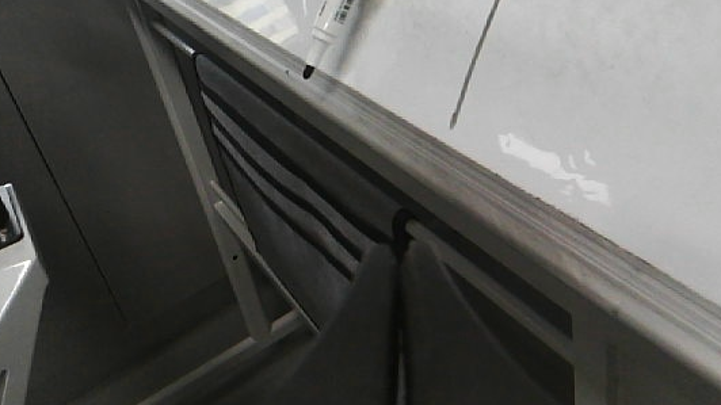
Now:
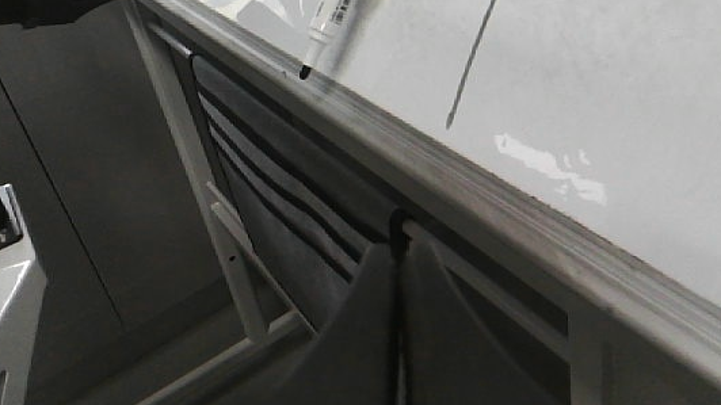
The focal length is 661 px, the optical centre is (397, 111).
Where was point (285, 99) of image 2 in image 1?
[288, 99]
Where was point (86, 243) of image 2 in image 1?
[88, 241]
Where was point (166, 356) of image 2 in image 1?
[168, 355]
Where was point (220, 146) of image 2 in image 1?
[223, 146]
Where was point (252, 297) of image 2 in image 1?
[255, 296]
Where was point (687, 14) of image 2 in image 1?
[694, 13]
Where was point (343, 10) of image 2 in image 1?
[346, 9]
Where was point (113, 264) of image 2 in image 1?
[115, 263]
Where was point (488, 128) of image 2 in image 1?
[492, 128]
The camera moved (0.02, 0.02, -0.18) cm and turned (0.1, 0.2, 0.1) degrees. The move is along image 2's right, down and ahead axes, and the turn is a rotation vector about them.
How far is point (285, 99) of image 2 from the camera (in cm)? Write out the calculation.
Match in image 1: (288, 99)
Lens distortion: small
Corrected for the turn = (288, 99) rotated by (-0.1, -0.2, -0.1) degrees = (286, 100)
Shift in x = 286 - 285 = 1 px, too small to triangulate
Depth by eye: about 40.0 cm
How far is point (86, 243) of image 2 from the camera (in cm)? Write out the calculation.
Match in image 1: (88, 241)
Lens distortion: small
Corrected for the turn = (88, 241) rotated by (-0.1, -0.2, -0.1) degrees = (85, 243)
Shift in x = 85 - 86 = -1 px, too small to triangulate
Depth by eye: about 116.5 cm
